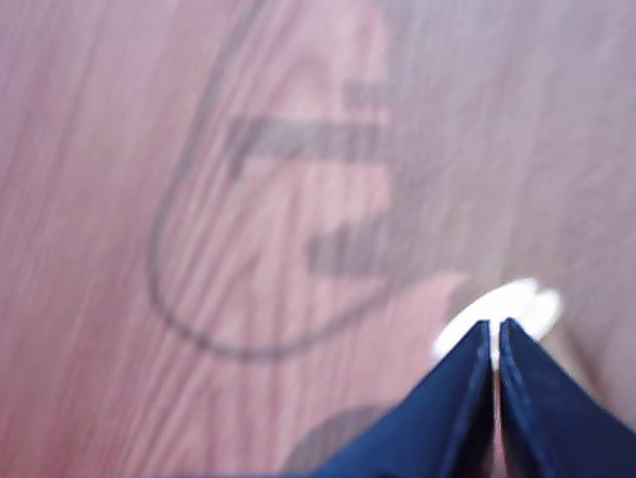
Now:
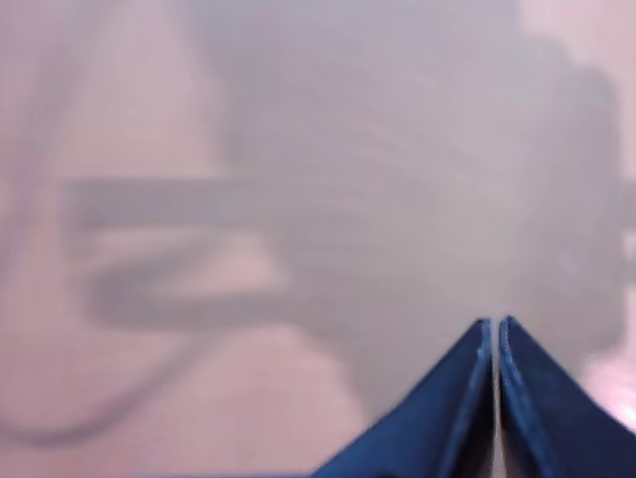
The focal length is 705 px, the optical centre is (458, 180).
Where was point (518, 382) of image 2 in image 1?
on the gripper
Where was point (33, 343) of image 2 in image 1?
[315, 230]
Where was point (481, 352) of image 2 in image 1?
on the gripper
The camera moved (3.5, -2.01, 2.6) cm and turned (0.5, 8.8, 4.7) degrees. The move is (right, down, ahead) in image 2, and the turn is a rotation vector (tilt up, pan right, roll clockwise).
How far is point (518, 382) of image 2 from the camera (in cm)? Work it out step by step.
Same point in image 1: it moves with the camera, so can't triangulate
Depth ≈ 10.3 cm
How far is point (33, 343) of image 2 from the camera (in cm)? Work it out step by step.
Same point in image 1: (315, 230)
Lens distortion: small
Corrected for the turn = (315, 230) rotated by (-0.5, -8.8, -4.7) degrees = (203, 255)
Parallax in x = 203 - 33 = 170 px
Pixels from centre = 203 - 458 = -255 px
Depth = (focal length * move right - pixels from centre * move ahead) / parallax = (705 * 3.5 - (-255) * 2.6) / 170 = (2467.5 - (-663)) / 170 = 3130.5 / 170 = 18.4 cm
